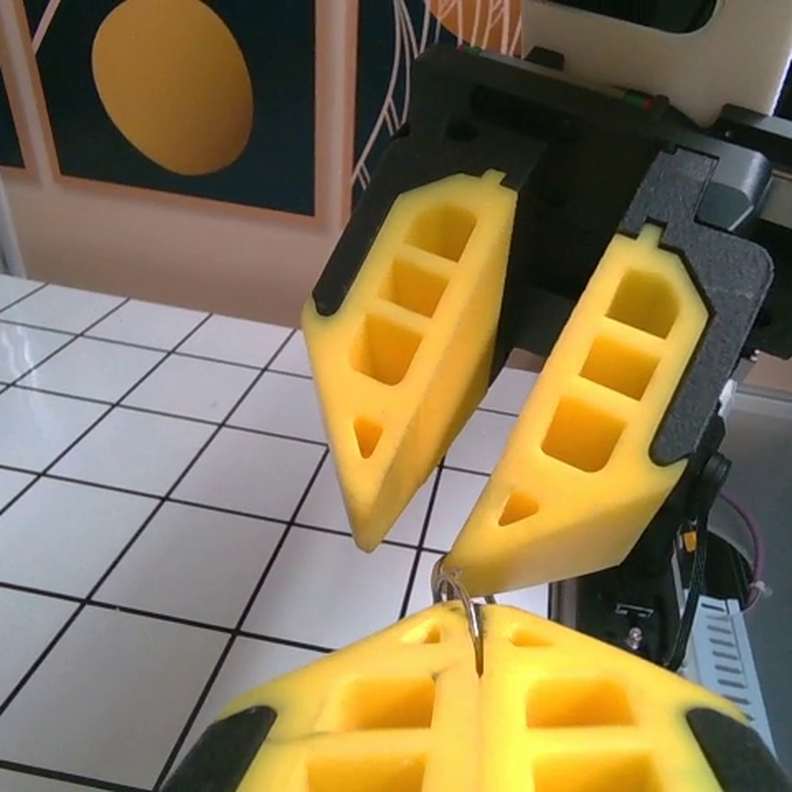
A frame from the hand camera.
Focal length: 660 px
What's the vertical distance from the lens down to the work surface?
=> The camera is at 367 millimeters.
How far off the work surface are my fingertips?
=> The tips are 287 millimeters up.
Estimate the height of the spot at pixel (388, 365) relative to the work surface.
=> Its height is 306 millimeters.
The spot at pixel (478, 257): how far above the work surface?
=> It's 325 millimeters up.
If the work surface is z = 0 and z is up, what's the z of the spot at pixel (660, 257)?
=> It's 330 millimeters up.
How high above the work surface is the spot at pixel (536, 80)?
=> It's 350 millimeters up.
